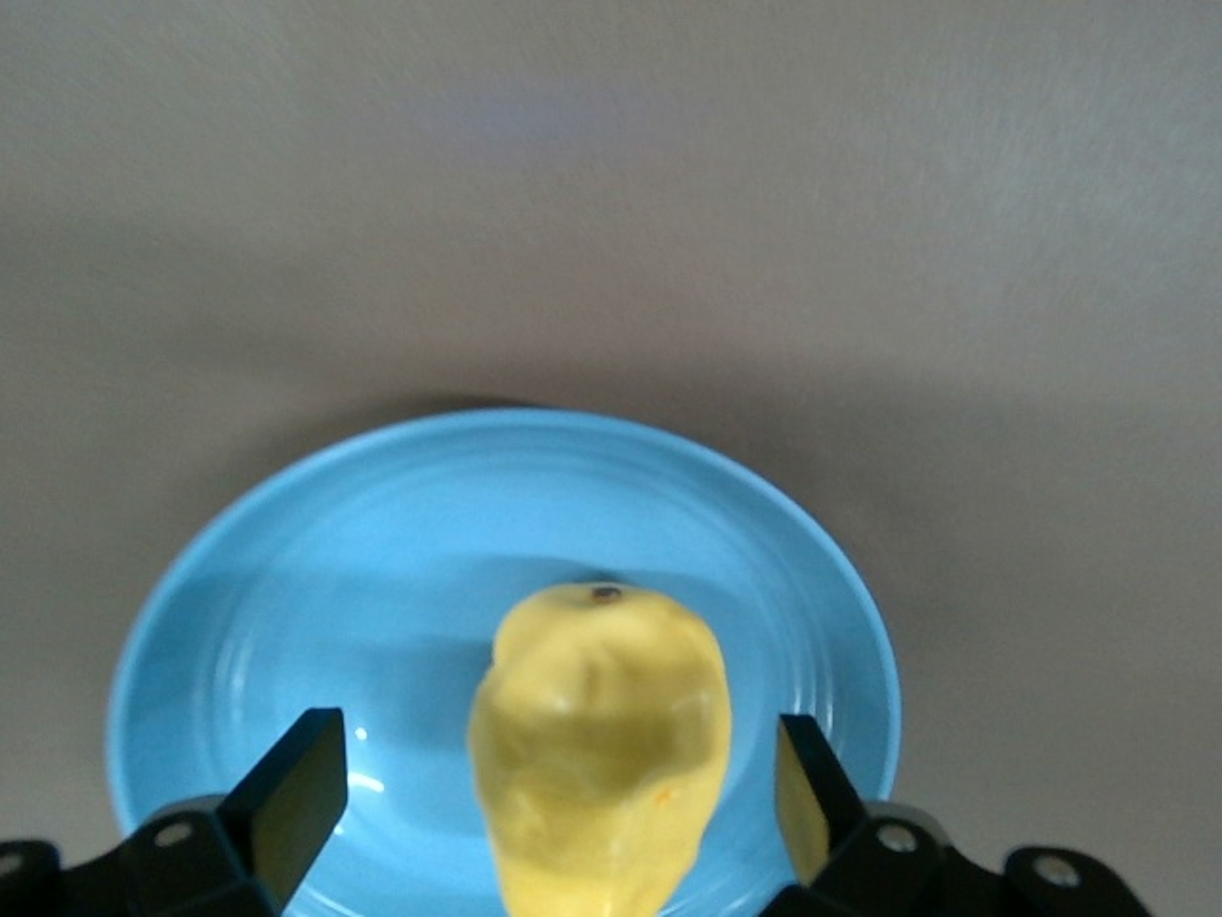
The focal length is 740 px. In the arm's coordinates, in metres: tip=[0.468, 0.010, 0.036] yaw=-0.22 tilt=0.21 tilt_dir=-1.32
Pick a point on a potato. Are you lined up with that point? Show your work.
Potato: at (602, 736)
Going straight down, the gripper lands at: (567, 730)
Offset right in the image ≈ 0.007 m
Offset up in the image ≈ 0.006 m
Image right, in the arm's axes = (cos(yaw), sin(yaw)) = (cos(-0.22), sin(-0.22)) = (0.976, -0.218)
Image up, in the arm's axes = (-sin(yaw), cos(yaw)) = (0.218, 0.976)
Move = offset right * image right + offset up * image up = 0.007 * (0.976, -0.218) + 0.006 * (0.218, 0.976) = (0.008, 0.004) m
New position = tip + move = (0.468, 0.010) + (0.008, 0.004) = (0.476, 0.014) m
Length of the move = sqrt(0.008^2 + 0.004^2) = 0.009 m
Lined up (within 0.02 m)? 0.009 < 0.02, so yes
